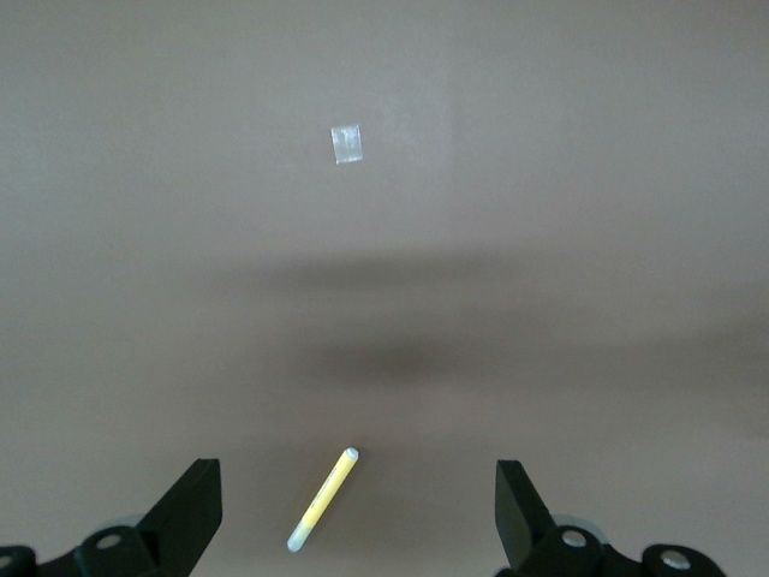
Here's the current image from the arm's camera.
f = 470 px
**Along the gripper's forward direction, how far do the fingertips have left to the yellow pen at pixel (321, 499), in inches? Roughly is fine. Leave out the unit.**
12

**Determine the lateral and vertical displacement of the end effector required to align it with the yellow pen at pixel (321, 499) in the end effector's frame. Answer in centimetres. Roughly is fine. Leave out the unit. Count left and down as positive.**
[6, 17]

